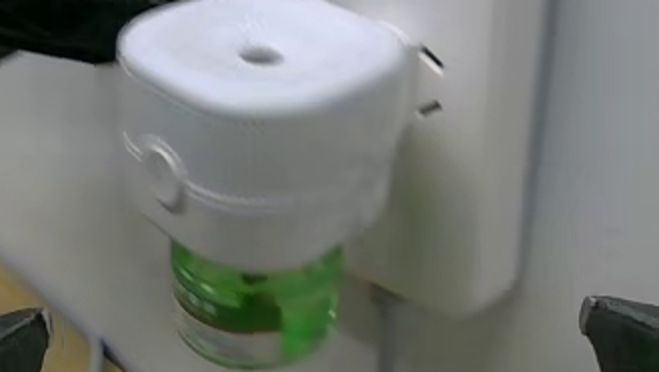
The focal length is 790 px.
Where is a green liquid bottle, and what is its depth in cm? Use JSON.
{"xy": [242, 319], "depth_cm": 17.9}
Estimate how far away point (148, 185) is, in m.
0.164
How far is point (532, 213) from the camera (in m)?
0.208
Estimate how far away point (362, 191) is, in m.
0.171
